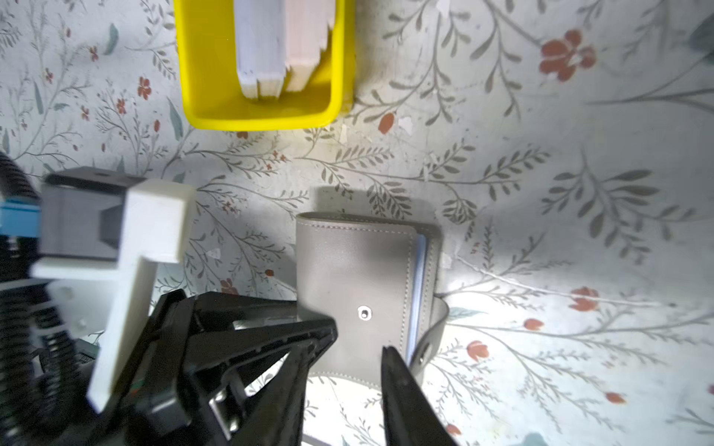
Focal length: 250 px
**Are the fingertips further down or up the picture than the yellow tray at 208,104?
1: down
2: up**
1

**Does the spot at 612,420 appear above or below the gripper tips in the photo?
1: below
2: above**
1

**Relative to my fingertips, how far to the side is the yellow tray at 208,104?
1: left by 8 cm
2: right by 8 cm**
1

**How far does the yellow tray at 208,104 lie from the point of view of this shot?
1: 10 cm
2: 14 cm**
2

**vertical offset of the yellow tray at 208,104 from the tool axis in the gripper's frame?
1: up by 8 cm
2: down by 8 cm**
1

